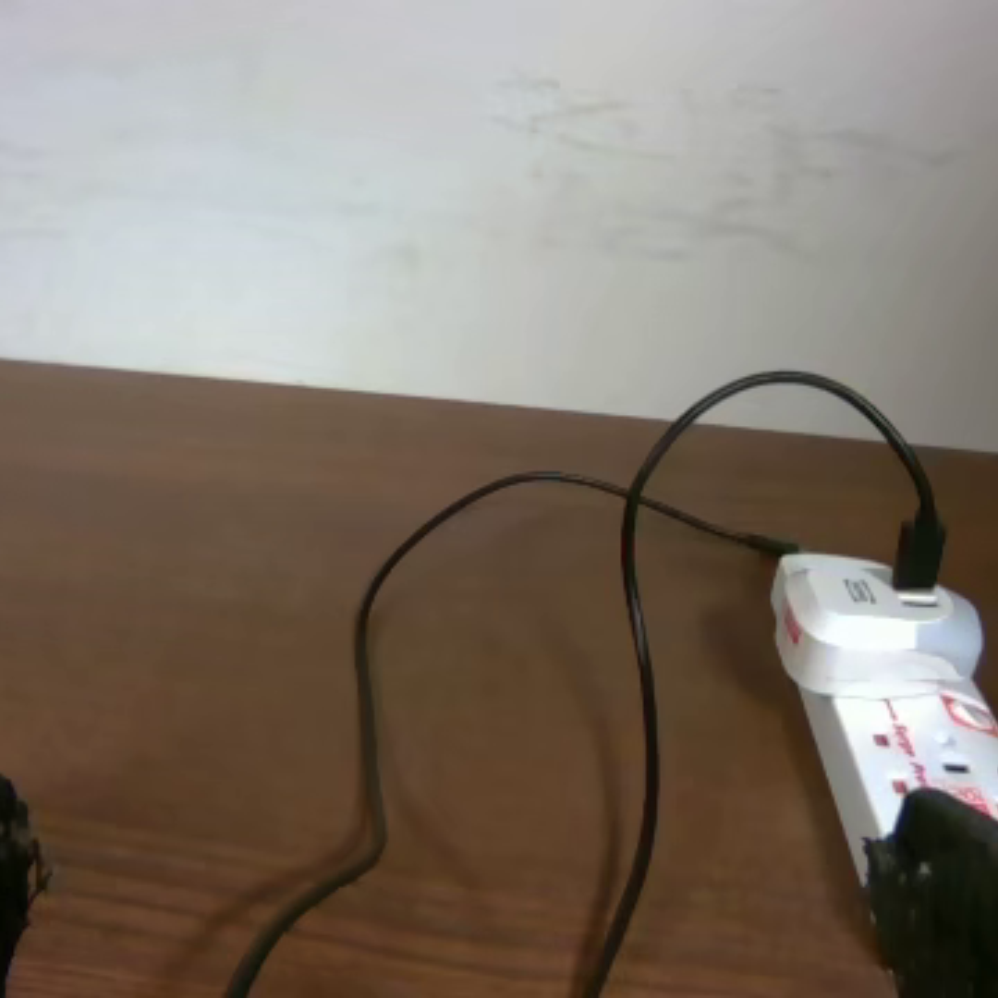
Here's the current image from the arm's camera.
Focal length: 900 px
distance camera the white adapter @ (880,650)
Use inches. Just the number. 13.1
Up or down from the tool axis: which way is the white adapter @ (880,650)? down
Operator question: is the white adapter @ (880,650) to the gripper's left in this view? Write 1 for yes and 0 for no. 0
